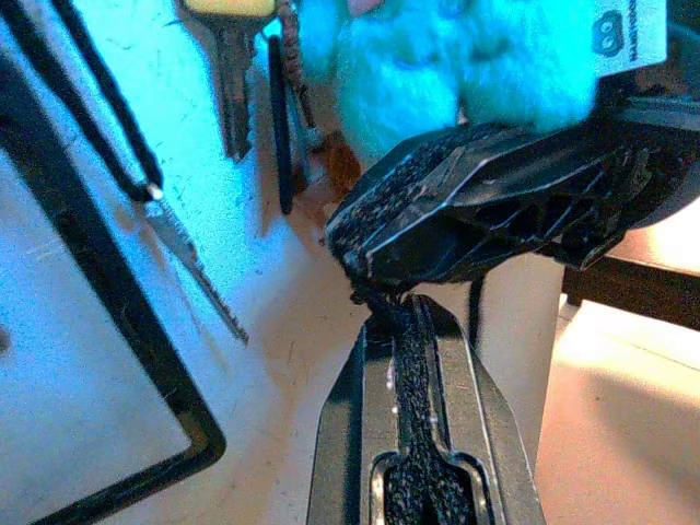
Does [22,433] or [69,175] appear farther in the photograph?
[22,433]

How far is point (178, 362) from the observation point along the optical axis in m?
0.10

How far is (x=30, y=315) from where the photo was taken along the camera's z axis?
0.09 m

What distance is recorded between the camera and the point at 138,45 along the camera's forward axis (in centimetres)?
9.4

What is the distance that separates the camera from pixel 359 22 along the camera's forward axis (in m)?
0.10

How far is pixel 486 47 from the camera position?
0.315 feet

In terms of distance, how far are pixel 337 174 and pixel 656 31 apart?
0.08m

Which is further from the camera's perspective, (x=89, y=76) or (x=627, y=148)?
(x=627, y=148)

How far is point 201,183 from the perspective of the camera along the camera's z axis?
113 mm

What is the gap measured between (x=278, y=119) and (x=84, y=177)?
0.05 m

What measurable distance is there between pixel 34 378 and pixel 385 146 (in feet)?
0.31

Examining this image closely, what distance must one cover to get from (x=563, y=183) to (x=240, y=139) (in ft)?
0.26

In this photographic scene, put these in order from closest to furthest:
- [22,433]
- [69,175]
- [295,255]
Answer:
[69,175] < [22,433] < [295,255]

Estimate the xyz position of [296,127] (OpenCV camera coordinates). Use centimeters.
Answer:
(-1.5, -3.7, 12.2)

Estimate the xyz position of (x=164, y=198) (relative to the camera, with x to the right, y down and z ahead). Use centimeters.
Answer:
(-4.5, -1.5, 10.7)

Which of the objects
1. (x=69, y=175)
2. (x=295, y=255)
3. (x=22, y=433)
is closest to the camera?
(x=69, y=175)

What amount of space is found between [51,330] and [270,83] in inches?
3.05

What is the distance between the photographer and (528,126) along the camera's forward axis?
9.9cm

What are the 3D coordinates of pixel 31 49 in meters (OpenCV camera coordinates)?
(-0.056, -0.037, 0.077)

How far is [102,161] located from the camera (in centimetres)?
9.0

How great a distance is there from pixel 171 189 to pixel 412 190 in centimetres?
5.9

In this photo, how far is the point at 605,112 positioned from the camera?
10.6 cm

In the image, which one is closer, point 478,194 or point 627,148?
point 478,194
